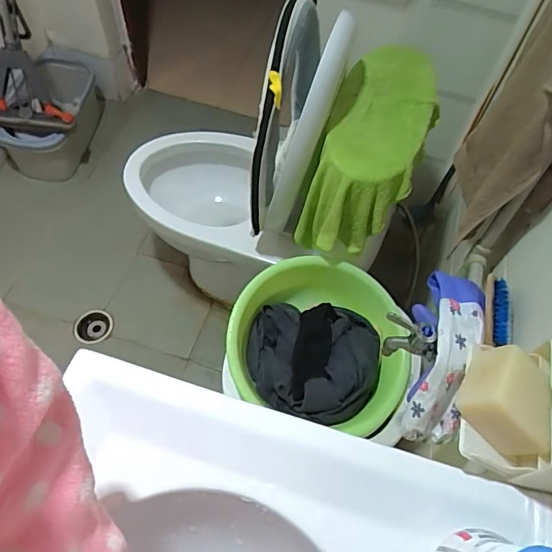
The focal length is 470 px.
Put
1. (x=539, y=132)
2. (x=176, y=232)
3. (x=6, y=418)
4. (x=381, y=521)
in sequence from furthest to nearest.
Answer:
(x=176, y=232) > (x=539, y=132) > (x=381, y=521) > (x=6, y=418)

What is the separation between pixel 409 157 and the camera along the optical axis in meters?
0.78

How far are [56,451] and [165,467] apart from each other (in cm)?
15.4

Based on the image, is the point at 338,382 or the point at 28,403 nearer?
the point at 28,403

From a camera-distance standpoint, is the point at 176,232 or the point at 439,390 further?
the point at 176,232

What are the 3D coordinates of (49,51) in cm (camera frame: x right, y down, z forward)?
(-85.6, -84.7, 176.1)

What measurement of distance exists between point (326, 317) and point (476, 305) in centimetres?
34.5

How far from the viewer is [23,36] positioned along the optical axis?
1433mm

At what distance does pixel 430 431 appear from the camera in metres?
0.60

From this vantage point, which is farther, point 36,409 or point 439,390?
point 439,390

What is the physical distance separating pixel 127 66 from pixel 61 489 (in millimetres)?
1854

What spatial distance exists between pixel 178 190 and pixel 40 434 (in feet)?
3.63

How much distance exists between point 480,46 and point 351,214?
1.909ft

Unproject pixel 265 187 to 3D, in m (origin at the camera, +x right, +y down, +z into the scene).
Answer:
(-0.021, -0.173, 0.910)

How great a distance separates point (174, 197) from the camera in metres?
1.34

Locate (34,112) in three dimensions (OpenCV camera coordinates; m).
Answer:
(-0.792, -0.537, 1.531)

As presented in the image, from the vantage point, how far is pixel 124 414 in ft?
1.48

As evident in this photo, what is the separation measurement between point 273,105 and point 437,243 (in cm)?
76.8

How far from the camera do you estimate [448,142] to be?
52.69 inches

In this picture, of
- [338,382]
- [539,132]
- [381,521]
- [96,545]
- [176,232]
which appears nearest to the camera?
[96,545]

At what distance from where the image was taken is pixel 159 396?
0.46m

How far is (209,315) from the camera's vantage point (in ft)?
4.91

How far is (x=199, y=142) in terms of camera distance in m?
1.31
